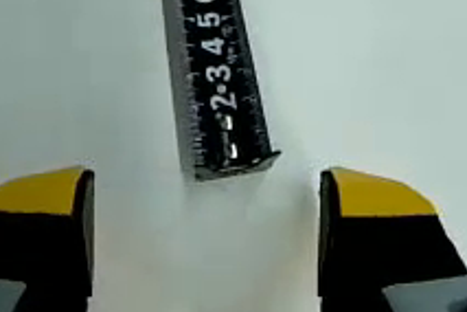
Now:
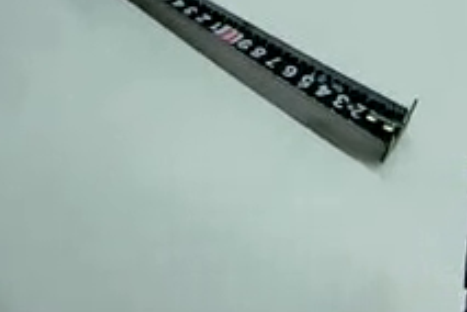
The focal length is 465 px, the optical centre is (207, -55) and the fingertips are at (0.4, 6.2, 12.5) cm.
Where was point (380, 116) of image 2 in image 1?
[236, 131]
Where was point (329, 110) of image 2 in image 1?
[190, 76]
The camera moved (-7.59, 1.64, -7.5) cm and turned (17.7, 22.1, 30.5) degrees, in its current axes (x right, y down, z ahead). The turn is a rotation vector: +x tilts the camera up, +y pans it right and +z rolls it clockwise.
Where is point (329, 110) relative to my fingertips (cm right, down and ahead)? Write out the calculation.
Same point in image 1: (190, 76)
Lens distortion: large, but it mostly cancels out here
Without the rotation = (190, 76) rotated by (-17.7, -22.1, -30.5) degrees = (122, 303)
Shift in x = 122 − 329 = -207 px
Pixels from centre = 122 − 207 = -85 px
Depth = (focal length × move right − pixels from centre × move ahead) ÷ shift = (465 × (-7.59) − (-85) × (-7.5)) ÷ (-207) = (-3529.35 − 637.5) ÷ (-207) = -4166.85 ÷ (-207) = 20.1 cm
Right of the camera ≈ 5.7 cm
Down from the camera ≈ 7.7 cm
From the fingertips = (right, down, depth) − fingertips = (5.7, 7.7, 20.1) − (0.4, 6.2, 12.5) = (5.3, 1.5, 7.6) cm
If I closed now, would that point be between the fingertips? no
